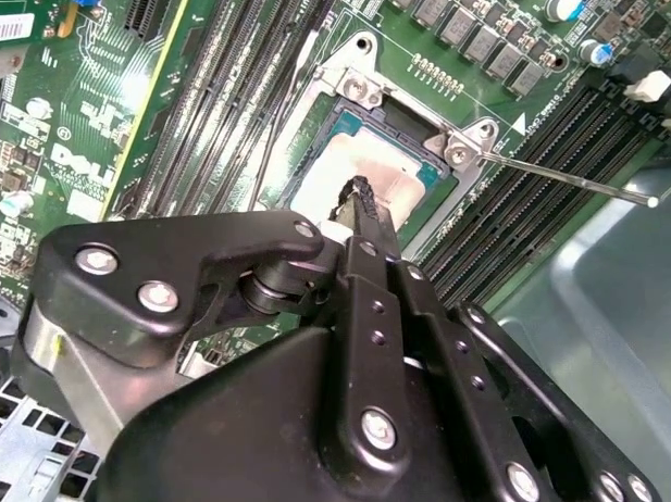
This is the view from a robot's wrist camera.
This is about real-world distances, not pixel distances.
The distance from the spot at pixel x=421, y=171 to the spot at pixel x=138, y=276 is 12.3 cm.
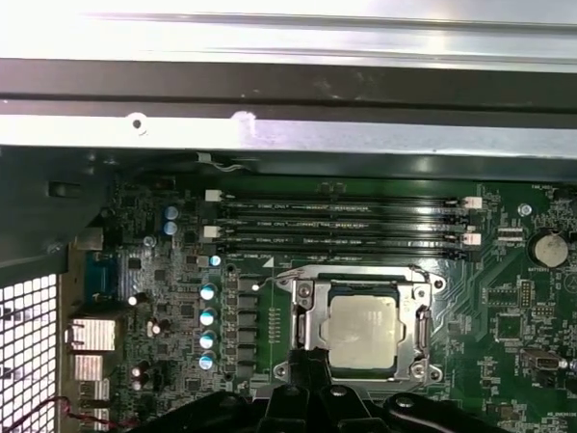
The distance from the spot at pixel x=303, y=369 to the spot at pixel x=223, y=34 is 21.0 cm.
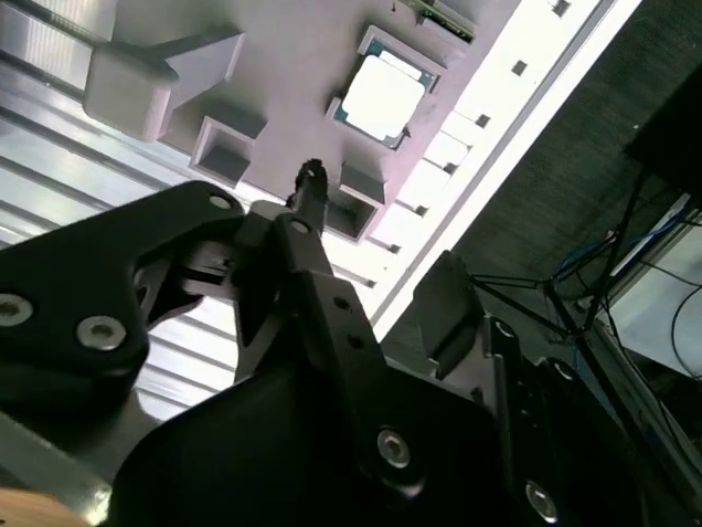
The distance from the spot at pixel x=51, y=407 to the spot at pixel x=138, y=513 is 2.2 cm.
